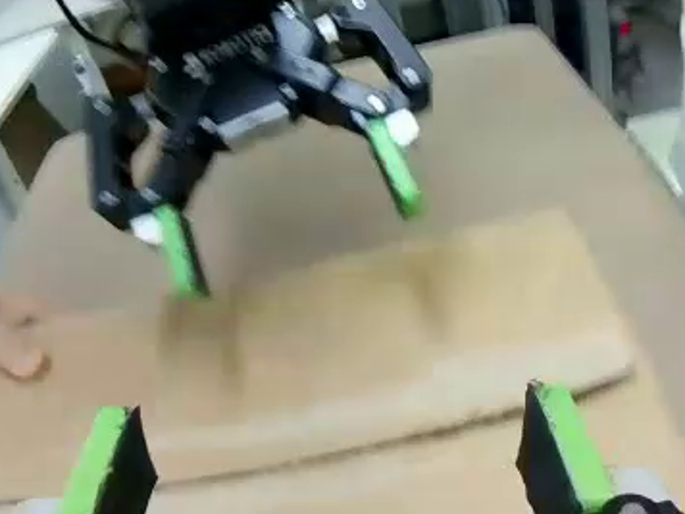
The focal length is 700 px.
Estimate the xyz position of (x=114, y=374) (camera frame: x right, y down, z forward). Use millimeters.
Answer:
(-113, 60, 333)

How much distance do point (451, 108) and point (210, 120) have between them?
400 millimetres

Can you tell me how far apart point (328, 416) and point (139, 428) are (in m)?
0.156

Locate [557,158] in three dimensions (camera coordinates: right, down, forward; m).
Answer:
(0.178, -0.078, 0.554)

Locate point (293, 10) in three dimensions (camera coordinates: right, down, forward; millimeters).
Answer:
(-21, -110, 299)

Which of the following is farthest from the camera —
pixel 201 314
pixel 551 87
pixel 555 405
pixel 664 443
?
pixel 551 87

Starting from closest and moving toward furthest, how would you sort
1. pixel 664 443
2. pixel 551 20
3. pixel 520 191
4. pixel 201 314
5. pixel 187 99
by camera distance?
pixel 664 443, pixel 187 99, pixel 201 314, pixel 520 191, pixel 551 20

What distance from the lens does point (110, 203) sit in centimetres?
28.2

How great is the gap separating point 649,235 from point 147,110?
13.74 inches

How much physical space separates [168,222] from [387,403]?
0.385 feet

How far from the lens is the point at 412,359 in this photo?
0.301 metres

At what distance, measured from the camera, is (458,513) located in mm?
239

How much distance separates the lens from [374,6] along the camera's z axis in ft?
0.956

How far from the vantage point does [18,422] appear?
1.039 ft

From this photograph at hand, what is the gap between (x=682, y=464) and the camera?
22.6 centimetres

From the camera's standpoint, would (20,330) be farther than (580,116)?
No

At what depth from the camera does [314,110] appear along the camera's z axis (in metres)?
0.298

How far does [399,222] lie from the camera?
0.532m

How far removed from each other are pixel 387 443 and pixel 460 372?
0.143 ft

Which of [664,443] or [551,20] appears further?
[551,20]

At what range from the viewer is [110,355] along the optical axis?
1.129 ft

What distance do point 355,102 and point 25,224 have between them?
1.648ft

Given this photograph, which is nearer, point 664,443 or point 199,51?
point 664,443
